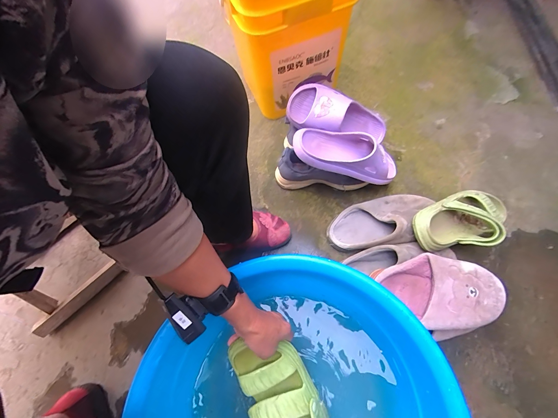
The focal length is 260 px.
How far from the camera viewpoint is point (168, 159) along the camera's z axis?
25.2 cm

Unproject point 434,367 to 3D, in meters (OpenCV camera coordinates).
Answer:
(0.220, 0.225, 0.367)

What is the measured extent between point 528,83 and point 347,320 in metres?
0.90

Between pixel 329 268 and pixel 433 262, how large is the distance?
0.21 meters

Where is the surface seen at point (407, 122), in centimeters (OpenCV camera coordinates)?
(36.1, -24.4, 73.0)

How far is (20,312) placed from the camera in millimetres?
597

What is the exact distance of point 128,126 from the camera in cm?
20.0

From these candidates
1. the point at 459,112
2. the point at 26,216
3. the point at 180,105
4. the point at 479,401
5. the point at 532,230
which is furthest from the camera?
the point at 459,112

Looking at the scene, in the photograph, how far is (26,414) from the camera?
511 mm

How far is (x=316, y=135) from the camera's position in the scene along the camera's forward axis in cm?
56.6

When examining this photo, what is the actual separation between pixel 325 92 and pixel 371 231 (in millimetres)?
329

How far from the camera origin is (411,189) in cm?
65.3

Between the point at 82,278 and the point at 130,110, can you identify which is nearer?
the point at 130,110

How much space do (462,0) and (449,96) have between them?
15.41 inches

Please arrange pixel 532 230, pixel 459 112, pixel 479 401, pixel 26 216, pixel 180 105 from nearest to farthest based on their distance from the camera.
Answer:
pixel 26 216 → pixel 180 105 → pixel 479 401 → pixel 532 230 → pixel 459 112

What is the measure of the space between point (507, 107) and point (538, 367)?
0.66 m

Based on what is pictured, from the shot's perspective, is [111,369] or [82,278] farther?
[82,278]

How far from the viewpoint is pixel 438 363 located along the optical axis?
0.36 metres

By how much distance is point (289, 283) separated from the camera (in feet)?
1.55

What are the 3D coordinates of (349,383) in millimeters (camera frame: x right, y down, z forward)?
(133, 330, 489)

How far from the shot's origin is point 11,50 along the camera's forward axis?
0.13 meters

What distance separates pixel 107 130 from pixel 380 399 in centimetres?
57.7

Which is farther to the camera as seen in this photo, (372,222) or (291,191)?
(291,191)
